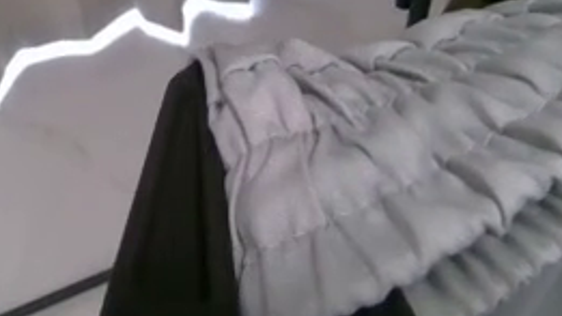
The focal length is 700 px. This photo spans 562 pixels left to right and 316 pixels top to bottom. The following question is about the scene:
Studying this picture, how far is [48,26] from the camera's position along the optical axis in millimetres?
1426

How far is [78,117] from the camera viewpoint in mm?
1370

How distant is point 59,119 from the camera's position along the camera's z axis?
1.363 metres

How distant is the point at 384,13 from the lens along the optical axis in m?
1.574

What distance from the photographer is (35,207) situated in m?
1.233

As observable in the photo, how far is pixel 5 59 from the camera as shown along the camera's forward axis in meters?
1.401

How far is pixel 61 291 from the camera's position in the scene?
1.130 m

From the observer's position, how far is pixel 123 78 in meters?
1.436

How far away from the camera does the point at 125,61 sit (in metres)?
1.468
